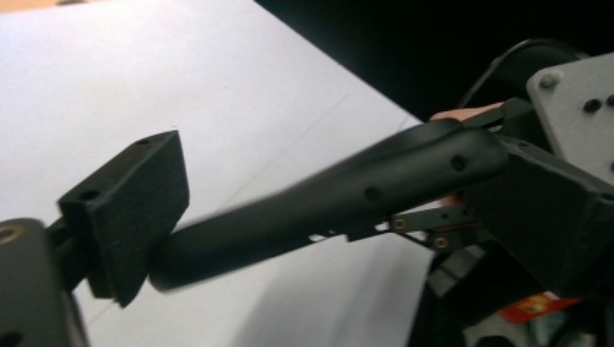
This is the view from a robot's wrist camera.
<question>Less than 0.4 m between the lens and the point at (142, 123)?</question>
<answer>yep</answer>
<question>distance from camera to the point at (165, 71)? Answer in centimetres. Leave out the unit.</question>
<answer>35.8</answer>
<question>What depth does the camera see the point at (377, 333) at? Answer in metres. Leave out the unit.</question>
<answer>0.269</answer>
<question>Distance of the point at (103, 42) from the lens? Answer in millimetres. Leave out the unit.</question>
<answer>347</answer>
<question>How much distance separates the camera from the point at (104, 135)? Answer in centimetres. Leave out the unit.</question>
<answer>27.9</answer>
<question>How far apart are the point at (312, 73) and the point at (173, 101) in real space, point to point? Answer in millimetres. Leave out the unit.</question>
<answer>221</answer>
